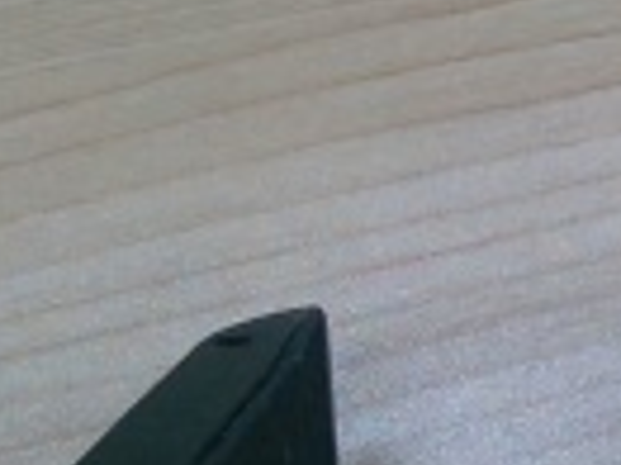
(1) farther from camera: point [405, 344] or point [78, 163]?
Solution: Point [78, 163].
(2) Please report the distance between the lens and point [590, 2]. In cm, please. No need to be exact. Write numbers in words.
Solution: Fourteen centimetres.
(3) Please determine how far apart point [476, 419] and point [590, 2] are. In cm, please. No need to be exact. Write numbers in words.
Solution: Six centimetres.
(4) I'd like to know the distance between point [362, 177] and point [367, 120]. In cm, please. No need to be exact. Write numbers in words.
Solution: One centimetre.
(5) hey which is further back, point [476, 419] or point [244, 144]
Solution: Point [244, 144].
